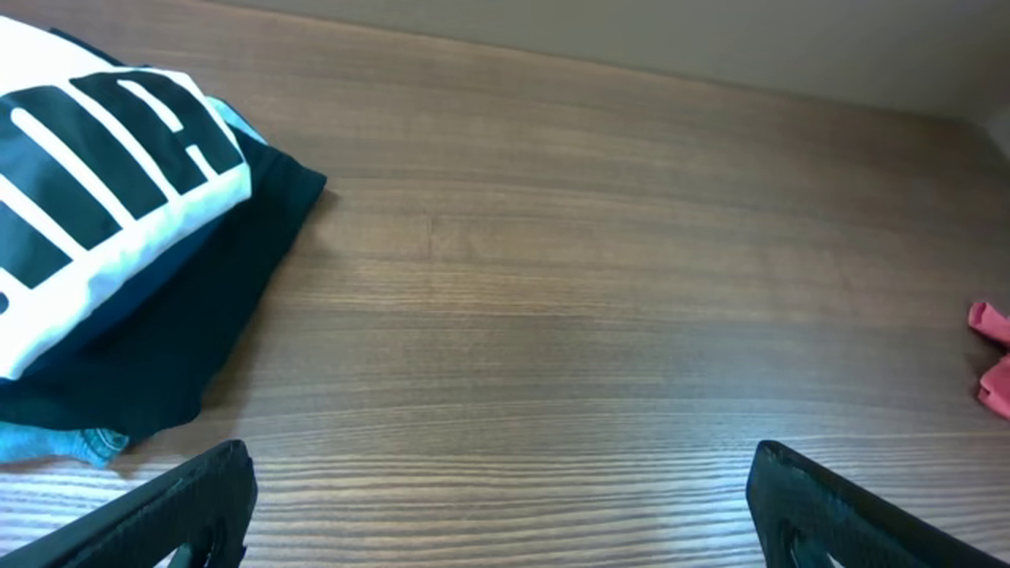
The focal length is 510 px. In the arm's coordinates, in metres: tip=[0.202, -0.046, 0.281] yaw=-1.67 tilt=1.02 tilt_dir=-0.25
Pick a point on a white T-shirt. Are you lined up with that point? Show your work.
White T-shirt: pixel (95, 188)
Where the gripper would land, going straight down: (399, 558)
Offset right in the image ~ -0.182 m
Offset up in the image ~ 0.155 m
Image right, in the arm's axes = (cos(yaw), sin(yaw)) = (cos(-1.67), sin(-1.67)) = (-0.099, -0.995)
Image up, in the arm's axes = (-sin(yaw), cos(yaw)) = (0.995, -0.099)
Move = offset right * image right + offset up * image up = -0.182 * (-0.099, -0.995) + 0.155 * (0.995, -0.099) = (0.172, 0.166) m
Goal = tip + move = (0.202, -0.046) + (0.172, 0.166) = (0.374, 0.120) m
Length of the move = sqrt(0.172**2 + 0.166**2) = 0.239 m
Lined up (within 0.02 m)? 0.239 >= 0.02, so no
